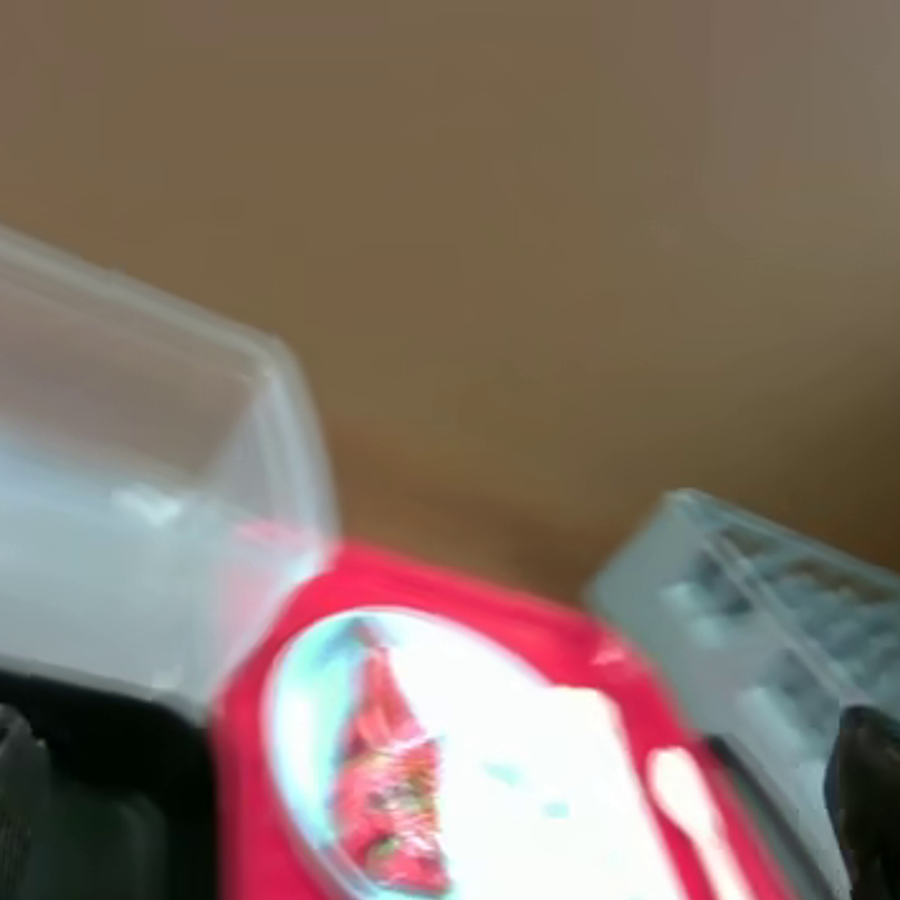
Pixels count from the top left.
**How much farther forward along the gripper's axis is the plate seen at x=491, y=739 than the fingertips?**
23.6 cm

**Side of the plate seen at x=491, y=739 with respect to the end effector: left or right?**
right

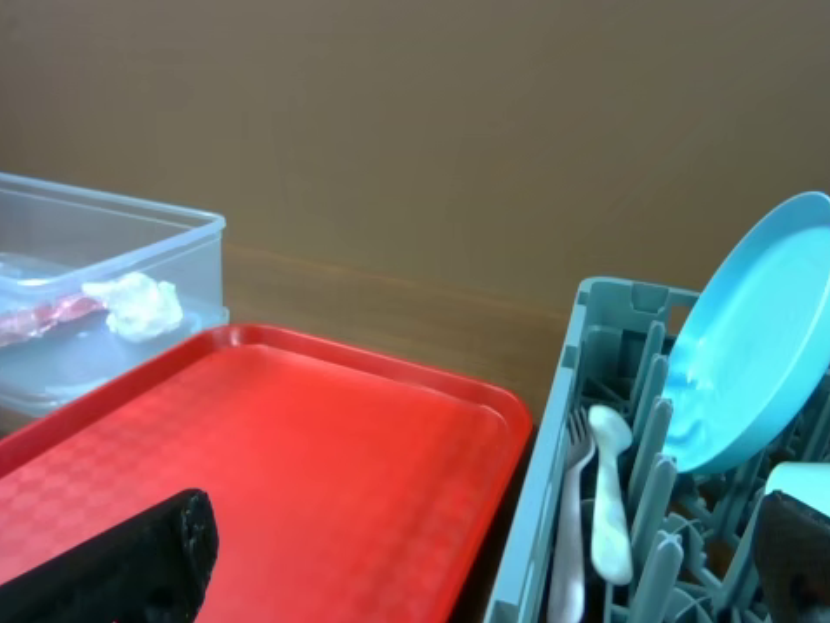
**How much farther forward along the gripper's axis is the fork seen at x=569, y=538 than the fingertips?**
14.5 cm

**Side of the fork seen at x=569, y=538 with respect to the end effector: left or right?**
right

